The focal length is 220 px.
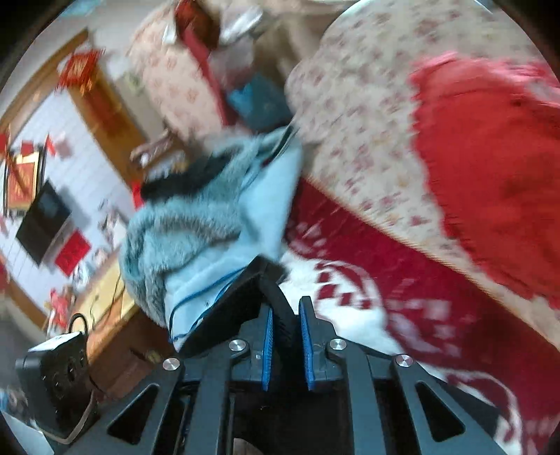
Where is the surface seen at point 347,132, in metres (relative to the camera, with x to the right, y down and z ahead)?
(0.161, -0.286, 0.461)

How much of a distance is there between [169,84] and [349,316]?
1534 millimetres

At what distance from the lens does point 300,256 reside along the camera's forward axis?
37.9 centimetres

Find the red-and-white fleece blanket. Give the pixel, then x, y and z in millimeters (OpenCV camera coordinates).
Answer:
(350, 315), at (83, 83, 245)

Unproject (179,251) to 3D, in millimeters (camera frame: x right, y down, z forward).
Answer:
(-187, 7, 361)

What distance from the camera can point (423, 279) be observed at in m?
0.228

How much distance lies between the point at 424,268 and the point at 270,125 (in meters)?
0.838

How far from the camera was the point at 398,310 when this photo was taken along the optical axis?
0.701ft

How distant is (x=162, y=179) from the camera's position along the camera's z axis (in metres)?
0.369

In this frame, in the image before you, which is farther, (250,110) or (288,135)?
(250,110)

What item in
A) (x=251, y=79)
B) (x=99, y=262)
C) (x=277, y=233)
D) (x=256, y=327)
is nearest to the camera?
(x=256, y=327)

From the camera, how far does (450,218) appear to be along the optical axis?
24.4 centimetres

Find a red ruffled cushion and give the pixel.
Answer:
(490, 195)

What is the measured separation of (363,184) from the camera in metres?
0.447

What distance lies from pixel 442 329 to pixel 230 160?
449mm

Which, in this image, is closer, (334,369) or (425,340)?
(334,369)

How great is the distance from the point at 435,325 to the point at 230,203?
373 millimetres

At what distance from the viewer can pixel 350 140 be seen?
46.2 centimetres

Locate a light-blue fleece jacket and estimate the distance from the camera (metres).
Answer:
(223, 224), 0.358 metres

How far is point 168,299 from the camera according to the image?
0.362 m
